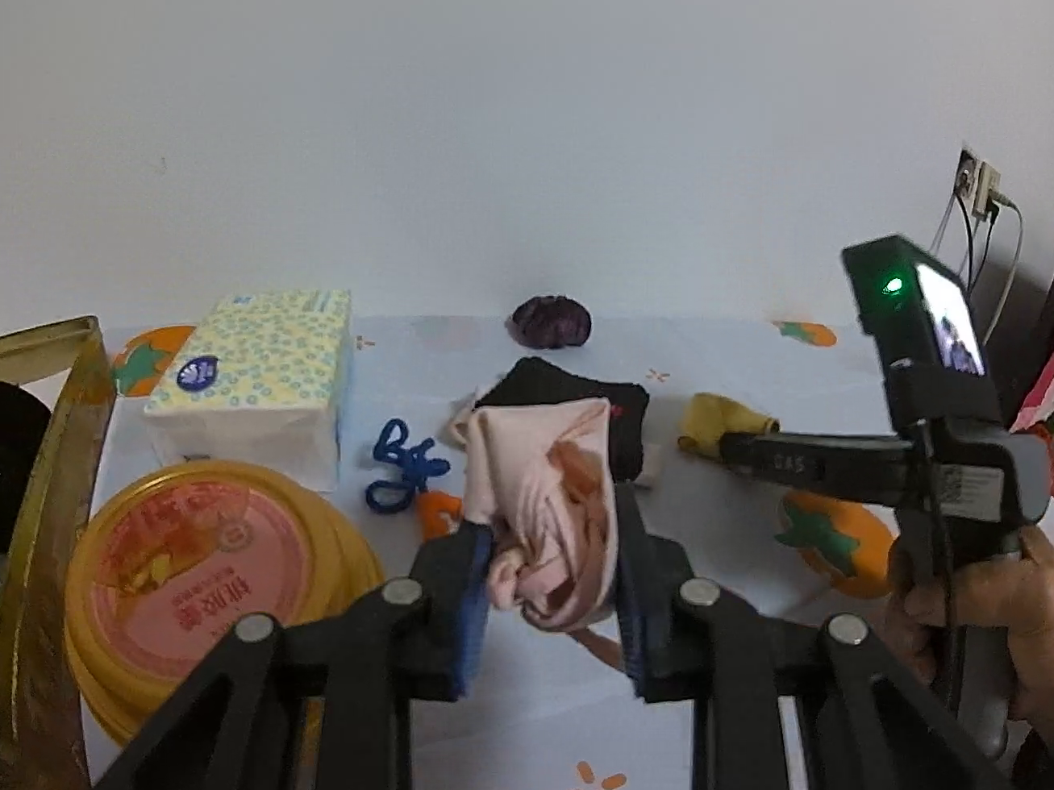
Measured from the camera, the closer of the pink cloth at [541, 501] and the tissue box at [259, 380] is the pink cloth.
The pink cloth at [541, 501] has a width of 30mm.
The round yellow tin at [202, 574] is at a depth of 108mm.
